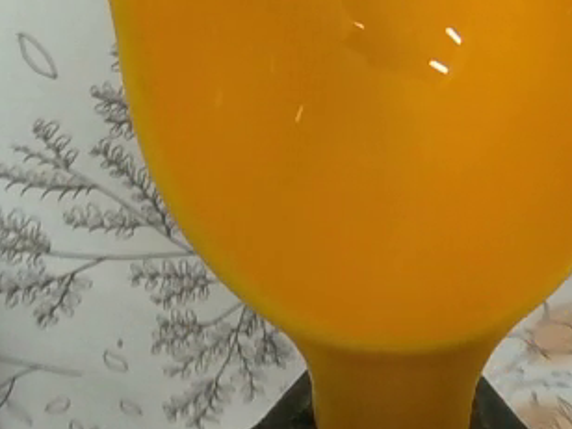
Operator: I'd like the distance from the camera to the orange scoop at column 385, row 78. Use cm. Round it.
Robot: 8 centimetres
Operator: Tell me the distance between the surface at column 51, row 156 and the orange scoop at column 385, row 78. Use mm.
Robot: 112 millimetres
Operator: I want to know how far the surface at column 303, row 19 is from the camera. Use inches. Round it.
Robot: 3 inches
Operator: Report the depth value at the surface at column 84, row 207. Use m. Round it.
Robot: 0.18 metres
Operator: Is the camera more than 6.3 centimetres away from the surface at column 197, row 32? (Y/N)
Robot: Y
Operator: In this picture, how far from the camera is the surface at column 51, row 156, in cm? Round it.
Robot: 17 centimetres
